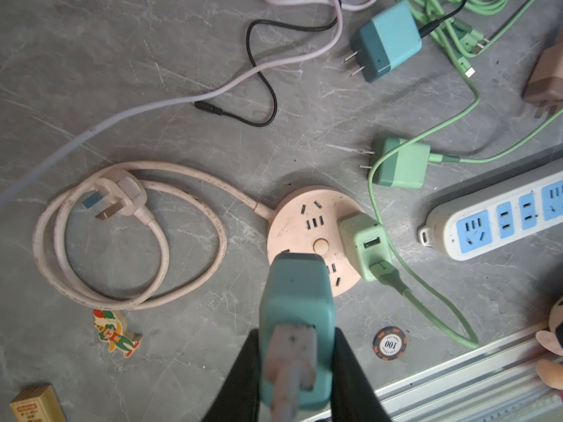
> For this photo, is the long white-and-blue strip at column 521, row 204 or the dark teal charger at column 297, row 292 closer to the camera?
The dark teal charger
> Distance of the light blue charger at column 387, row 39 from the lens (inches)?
7.3 in
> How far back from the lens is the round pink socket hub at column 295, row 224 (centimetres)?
21.3 cm
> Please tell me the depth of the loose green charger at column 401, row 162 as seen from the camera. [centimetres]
20.7 cm
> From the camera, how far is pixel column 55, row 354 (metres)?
0.262 m
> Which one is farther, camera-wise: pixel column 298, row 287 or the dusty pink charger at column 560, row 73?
The dusty pink charger at column 560, row 73
